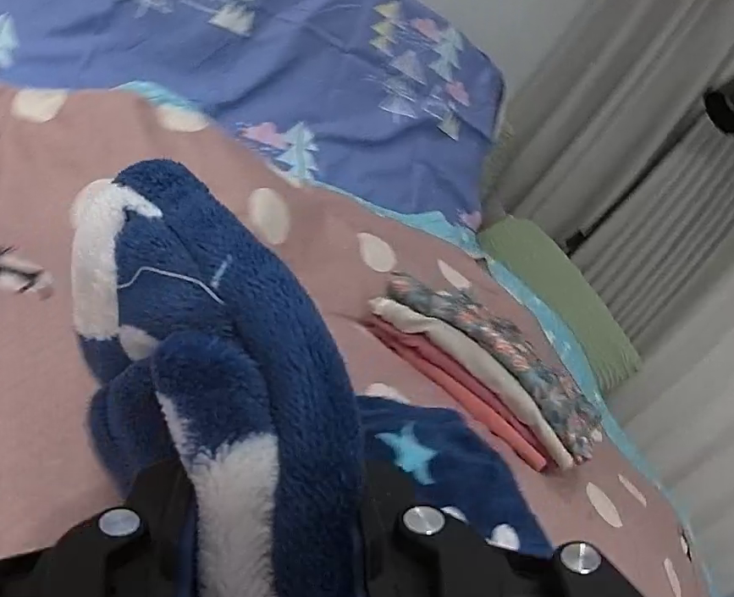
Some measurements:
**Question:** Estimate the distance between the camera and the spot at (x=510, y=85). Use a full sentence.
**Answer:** From the lens, the spot at (x=510, y=85) is about 62.1 inches away.

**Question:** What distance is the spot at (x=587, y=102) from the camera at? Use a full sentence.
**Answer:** Along the camera's viewing axis, the spot at (x=587, y=102) is 57.5 inches out.

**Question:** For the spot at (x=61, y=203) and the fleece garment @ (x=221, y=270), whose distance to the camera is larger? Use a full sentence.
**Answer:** Of the spot at (x=61, y=203) and the fleece garment @ (x=221, y=270), the one with the larger depth is the spot at (x=61, y=203).

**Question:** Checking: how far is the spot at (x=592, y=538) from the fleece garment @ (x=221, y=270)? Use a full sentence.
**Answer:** The estimated distance from the fleece garment @ (x=221, y=270) to the spot at (x=592, y=538) is 21.2 inches.

